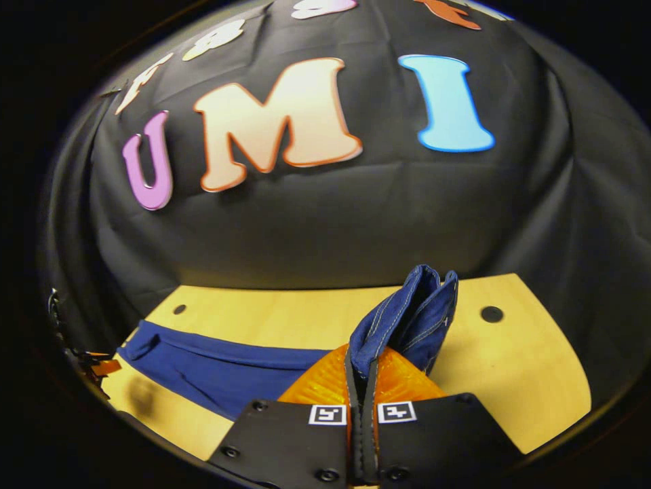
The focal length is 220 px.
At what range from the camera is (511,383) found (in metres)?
0.19

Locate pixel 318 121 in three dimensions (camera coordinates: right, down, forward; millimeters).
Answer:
(-25, -276, 368)

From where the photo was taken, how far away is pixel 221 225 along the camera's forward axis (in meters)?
0.55

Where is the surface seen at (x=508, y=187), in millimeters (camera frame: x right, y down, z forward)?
(409, -157, 348)

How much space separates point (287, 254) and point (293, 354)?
27.9 centimetres

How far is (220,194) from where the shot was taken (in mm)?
497

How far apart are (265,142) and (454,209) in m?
0.44

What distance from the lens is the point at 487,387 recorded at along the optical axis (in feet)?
0.70

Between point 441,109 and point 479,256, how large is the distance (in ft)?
1.35

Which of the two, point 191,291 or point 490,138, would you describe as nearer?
point 490,138

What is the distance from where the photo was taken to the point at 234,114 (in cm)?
38.7

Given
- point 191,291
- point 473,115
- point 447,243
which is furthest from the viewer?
point 191,291

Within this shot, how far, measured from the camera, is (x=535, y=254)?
39.7 centimetres

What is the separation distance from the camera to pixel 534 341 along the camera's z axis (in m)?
0.25

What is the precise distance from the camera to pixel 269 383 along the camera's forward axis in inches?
12.71

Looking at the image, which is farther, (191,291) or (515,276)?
(191,291)

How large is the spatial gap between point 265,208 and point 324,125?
0.811ft

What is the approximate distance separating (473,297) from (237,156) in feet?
2.30

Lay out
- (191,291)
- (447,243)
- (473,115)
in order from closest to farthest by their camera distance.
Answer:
(473,115)
(447,243)
(191,291)

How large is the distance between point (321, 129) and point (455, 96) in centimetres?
28.8

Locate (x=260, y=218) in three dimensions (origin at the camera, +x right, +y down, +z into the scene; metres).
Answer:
(-0.161, -0.072, 0.512)

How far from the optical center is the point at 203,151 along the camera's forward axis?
1.448 feet

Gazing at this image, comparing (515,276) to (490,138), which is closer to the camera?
(490,138)
